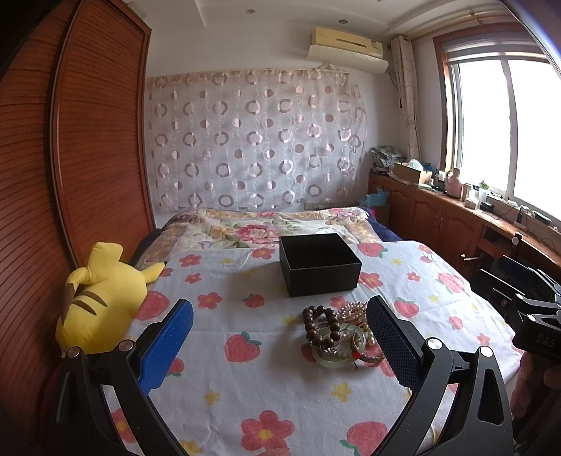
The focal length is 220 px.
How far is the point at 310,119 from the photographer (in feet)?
6.274

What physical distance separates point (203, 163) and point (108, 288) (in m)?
1.760

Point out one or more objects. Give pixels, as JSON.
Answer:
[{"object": "pale green bangle", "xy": [336, 353]}]

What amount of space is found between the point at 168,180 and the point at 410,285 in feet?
7.381

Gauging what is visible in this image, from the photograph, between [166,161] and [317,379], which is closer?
[317,379]

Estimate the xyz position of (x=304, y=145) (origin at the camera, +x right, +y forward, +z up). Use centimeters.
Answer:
(24.8, 202.4, 94.3)

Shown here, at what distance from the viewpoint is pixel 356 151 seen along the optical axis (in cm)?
208.6

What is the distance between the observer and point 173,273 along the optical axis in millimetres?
415

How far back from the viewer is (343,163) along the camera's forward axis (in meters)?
2.130

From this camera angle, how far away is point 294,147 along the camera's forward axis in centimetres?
202.4

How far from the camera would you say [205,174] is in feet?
6.606

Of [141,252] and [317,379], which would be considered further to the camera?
[141,252]

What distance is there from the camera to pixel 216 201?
2.146 metres

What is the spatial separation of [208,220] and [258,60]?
1.690 m

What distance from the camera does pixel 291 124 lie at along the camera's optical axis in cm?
192.1

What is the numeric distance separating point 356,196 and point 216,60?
2.131 m

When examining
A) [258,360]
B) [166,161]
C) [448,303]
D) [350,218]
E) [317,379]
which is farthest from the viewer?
[166,161]

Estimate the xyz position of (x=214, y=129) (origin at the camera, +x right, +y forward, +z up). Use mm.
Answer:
(-640, 1839, 1064)
